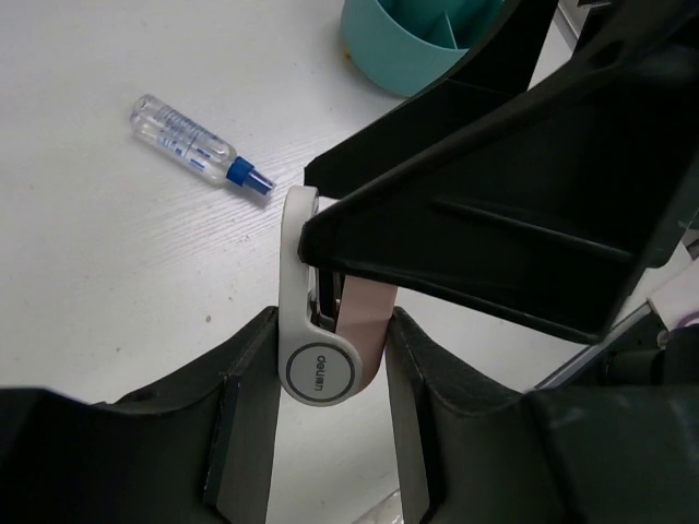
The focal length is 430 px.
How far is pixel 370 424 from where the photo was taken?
377mm

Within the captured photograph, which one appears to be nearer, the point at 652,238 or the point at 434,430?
the point at 434,430

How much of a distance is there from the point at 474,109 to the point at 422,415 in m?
0.123

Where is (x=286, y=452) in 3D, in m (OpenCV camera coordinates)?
(-0.054, 0.152, 0.350)

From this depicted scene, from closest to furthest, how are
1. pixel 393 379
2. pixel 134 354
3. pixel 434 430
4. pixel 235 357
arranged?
pixel 434 430 < pixel 235 357 < pixel 393 379 < pixel 134 354

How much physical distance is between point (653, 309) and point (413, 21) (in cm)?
43.1

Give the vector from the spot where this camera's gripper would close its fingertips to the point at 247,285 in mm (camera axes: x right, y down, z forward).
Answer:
(-86, -1, 222)

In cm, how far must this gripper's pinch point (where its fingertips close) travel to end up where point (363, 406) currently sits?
25.3

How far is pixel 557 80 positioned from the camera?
9.3 centimetres

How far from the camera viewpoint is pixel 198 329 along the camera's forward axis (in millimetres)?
351

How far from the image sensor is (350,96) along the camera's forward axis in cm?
44.7

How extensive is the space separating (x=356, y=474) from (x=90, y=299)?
260 mm

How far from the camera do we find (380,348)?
0.129 meters

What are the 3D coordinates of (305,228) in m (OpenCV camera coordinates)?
(-0.013, -0.011, 0.114)

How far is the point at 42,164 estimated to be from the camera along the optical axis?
0.343m

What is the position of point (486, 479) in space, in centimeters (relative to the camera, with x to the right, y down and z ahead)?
(1.6, 2.5, 5.0)

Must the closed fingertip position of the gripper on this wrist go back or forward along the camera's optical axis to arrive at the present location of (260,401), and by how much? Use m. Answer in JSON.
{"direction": "back", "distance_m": 0.045}

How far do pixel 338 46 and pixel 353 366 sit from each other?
1.394ft

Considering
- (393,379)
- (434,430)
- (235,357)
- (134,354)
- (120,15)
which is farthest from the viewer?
(120,15)

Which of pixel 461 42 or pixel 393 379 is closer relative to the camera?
pixel 393 379

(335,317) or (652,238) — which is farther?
(335,317)

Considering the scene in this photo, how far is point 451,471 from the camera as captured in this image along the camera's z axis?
0.196ft

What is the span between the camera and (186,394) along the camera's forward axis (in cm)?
7.3

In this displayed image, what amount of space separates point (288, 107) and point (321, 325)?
346 mm

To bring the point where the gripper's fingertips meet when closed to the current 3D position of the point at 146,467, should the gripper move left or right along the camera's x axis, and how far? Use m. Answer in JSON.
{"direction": "left", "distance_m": 0.020}

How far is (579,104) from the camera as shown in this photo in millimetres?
95
